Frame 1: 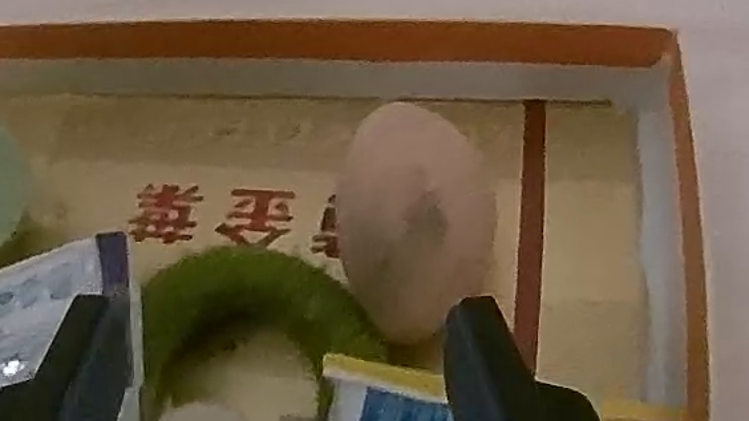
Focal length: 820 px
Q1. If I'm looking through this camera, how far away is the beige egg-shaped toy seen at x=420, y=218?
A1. 0.18 m

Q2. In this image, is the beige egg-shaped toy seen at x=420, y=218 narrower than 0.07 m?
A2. Yes

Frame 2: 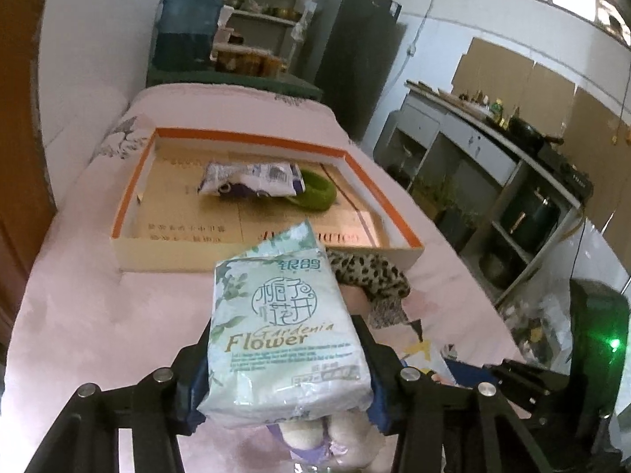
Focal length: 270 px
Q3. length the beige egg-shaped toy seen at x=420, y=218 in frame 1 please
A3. 0.06 m

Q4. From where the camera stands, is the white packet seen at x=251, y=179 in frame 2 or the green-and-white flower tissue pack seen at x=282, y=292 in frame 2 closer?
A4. The green-and-white flower tissue pack

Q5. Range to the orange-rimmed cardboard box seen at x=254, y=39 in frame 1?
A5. 0.23 m

